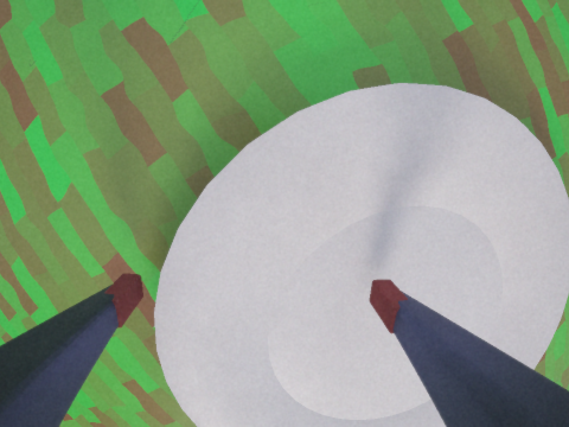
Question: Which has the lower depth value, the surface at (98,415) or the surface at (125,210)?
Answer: The surface at (125,210).

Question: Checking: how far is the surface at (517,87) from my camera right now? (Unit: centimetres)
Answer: Approximately 10.0 cm.

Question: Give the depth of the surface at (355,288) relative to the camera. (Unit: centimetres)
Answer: Approximately 11.1 cm.

